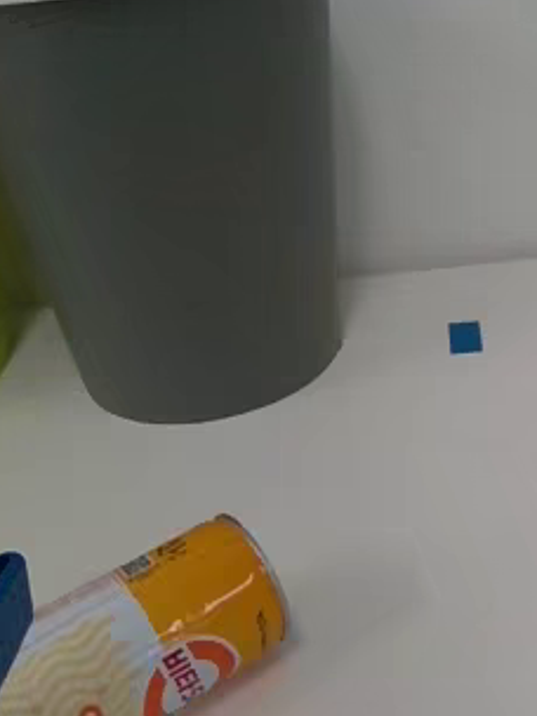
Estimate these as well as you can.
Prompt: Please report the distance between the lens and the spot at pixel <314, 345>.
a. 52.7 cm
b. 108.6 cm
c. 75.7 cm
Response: a.

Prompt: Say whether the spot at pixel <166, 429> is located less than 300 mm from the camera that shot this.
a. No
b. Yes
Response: a.

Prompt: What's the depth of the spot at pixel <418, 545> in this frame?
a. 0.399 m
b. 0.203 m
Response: a.

